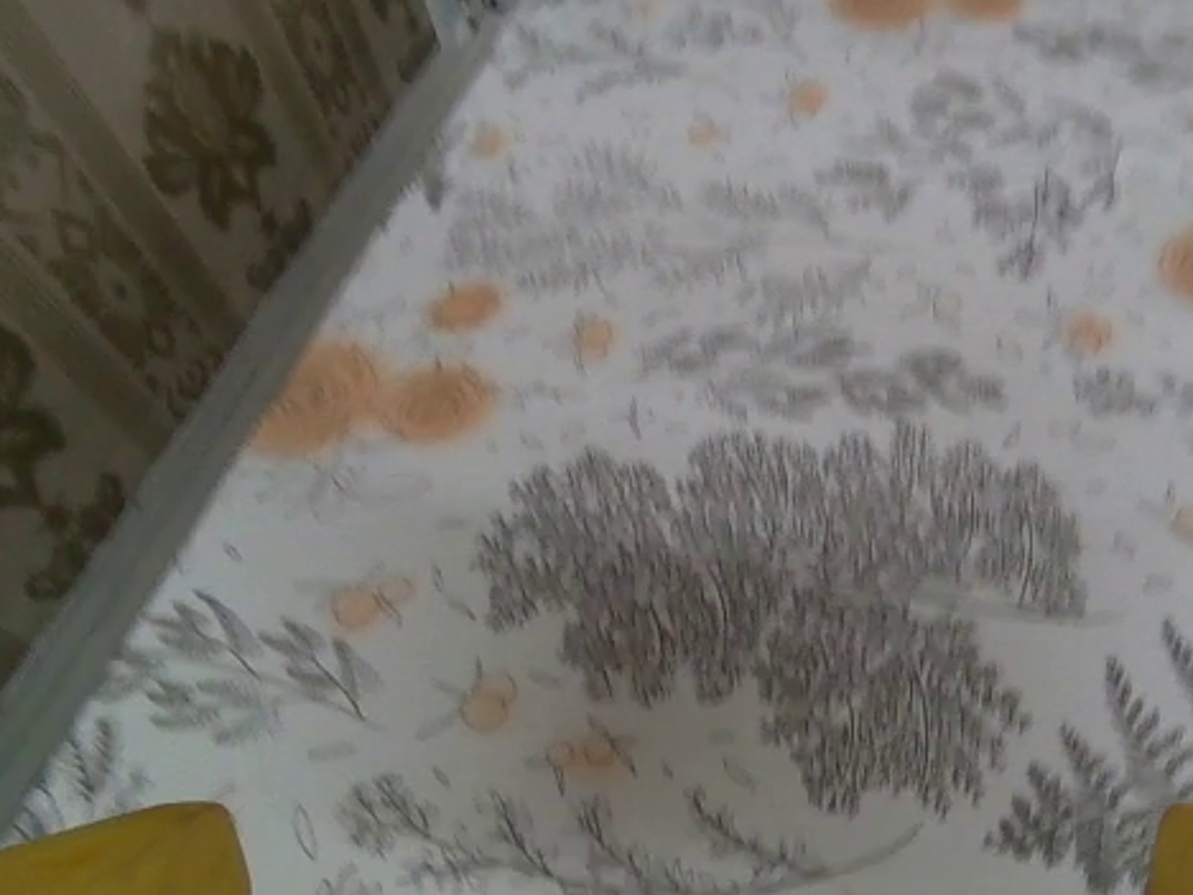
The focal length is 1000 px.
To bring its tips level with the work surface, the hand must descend 13.0 cm.
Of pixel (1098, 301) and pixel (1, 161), pixel (1098, 301) is lower.
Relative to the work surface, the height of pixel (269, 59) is 2.0 cm.
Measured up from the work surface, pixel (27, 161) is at 5.8 cm.
